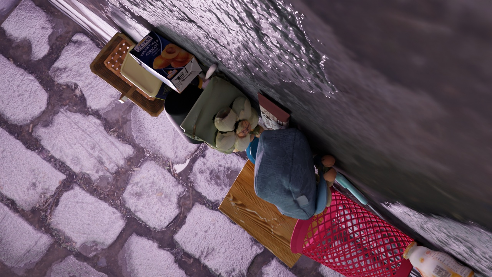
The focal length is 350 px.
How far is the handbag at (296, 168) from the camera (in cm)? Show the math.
Opposite edges: (295, 128), (295, 218)
Actual size across the view ≈ 14.6 cm
Size in the image = 218 − 128 = 90 px
Distance = focal length × actual size / size in the image = 350 × 14.6 / 90 = 56.8 cm
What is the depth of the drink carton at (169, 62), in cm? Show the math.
Opposite edges: (139, 41), (192, 80)
Actual size across the view ≈ 11.7 cm
Size in the image = √((192 − 139)² + (80 − 41)²) = 66 px
Distance = focal length × actual size / size in the image = 350 × 11.7 / 66 = 62.0 cm
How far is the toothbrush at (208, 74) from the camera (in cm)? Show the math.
Opposite edges: (200, 78), (217, 66)
Actual size across the view ≈ 3.6 cm
Size in the image = √((217 − 200)² + (78 − 66)²) = 21 px
Distance = focal length × actual size / size in the image = 350 × 3.6 / 21 = 60.0 cm
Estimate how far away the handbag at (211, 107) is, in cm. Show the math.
Opposite edges: (193, 104), (250, 141)
Actual size across the view ≈ 11.8 cm
Size in the image = √((250 − 193)² + (141 − 104)²) = 68 px
Distance = focal length × actual size / size in the image = 350 × 11.8 / 68 = 60.7 cm
